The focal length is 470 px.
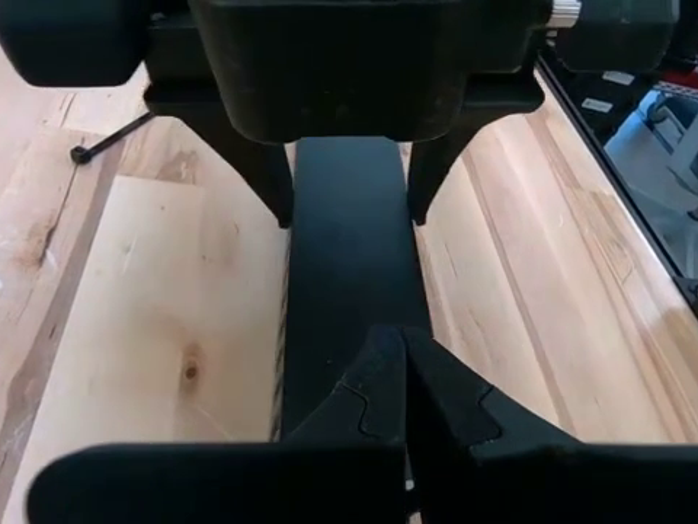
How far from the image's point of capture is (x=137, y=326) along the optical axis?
20.0 centimetres

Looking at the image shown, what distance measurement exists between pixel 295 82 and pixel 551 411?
0.210m

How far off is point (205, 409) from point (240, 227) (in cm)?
10.0

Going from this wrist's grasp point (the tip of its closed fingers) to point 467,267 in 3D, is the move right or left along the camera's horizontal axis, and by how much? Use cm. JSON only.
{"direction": "right", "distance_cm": 5.7}

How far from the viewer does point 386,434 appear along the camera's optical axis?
2.33 inches

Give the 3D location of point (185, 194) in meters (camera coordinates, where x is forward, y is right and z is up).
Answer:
(0.255, -0.087, 0.036)

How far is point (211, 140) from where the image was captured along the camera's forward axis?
154 millimetres

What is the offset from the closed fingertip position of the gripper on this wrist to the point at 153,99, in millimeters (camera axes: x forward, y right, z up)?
(30, -71, 68)

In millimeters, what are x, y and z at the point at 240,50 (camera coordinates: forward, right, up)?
(77, -18, 34)

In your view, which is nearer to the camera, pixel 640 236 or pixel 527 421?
pixel 527 421

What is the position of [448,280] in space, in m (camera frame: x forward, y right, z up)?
(0.267, 0.057, -0.010)

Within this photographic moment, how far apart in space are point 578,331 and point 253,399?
0.187m

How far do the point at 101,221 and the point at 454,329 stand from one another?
0.601ft

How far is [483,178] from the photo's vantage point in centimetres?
34.3

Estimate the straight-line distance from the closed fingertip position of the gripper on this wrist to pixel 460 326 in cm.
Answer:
14.5

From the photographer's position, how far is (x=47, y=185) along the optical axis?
235mm

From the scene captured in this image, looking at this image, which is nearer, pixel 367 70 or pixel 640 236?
pixel 367 70

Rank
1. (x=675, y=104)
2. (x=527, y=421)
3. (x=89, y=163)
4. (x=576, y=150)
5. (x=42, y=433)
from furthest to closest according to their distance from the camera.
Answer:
1. (x=675, y=104)
2. (x=576, y=150)
3. (x=89, y=163)
4. (x=42, y=433)
5. (x=527, y=421)

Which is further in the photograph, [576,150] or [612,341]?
[576,150]

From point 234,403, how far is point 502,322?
0.148m

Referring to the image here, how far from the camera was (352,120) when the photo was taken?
3.50 inches

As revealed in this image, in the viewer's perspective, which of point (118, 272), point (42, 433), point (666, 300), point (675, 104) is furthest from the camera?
point (675, 104)

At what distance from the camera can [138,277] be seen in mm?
215

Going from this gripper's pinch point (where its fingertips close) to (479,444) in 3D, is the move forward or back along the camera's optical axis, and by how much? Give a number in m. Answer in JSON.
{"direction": "back", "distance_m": 0.052}

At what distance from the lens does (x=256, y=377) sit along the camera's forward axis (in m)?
0.199

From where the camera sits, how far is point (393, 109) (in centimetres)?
8.7
